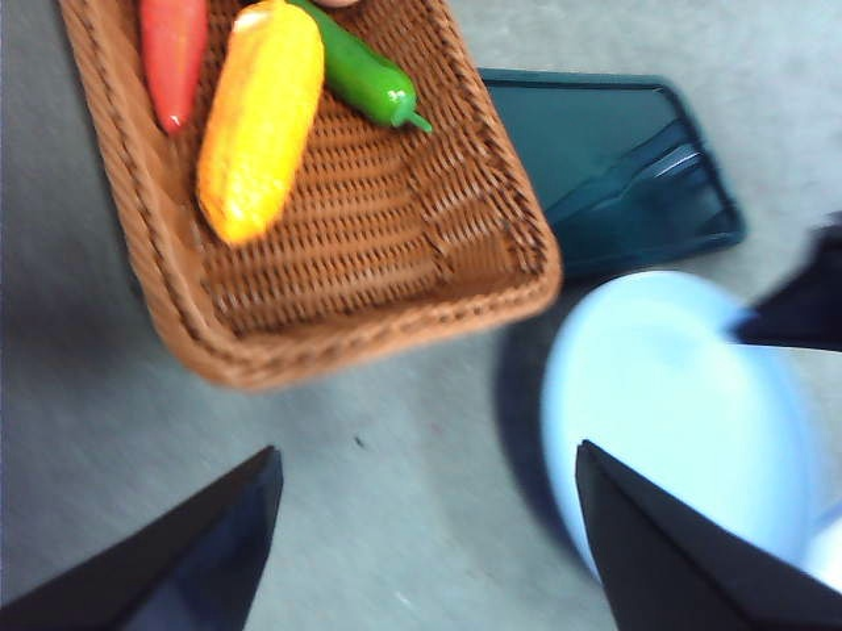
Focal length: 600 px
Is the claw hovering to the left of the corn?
No
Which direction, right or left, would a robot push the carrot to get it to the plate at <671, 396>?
Right
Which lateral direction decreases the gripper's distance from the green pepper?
Left
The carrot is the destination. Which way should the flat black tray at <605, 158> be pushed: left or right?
Left
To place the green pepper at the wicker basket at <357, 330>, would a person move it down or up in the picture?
Down
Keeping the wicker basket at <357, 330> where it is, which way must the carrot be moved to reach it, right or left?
Right
